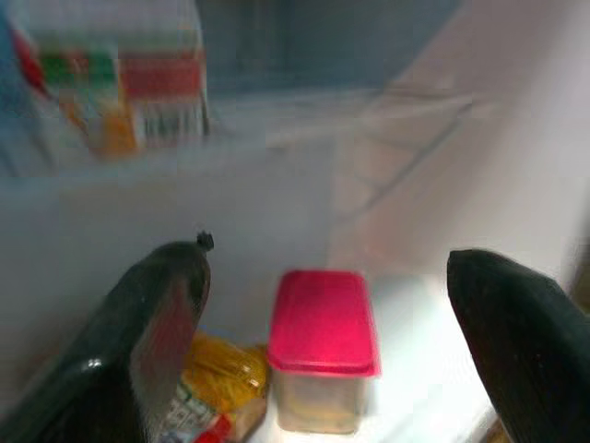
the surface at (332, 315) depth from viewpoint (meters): 0.215
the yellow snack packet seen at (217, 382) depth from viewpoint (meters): 0.193
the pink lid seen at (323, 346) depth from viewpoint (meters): 0.195
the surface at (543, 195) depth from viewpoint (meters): 0.272
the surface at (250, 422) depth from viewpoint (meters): 0.202
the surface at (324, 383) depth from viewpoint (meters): 0.195
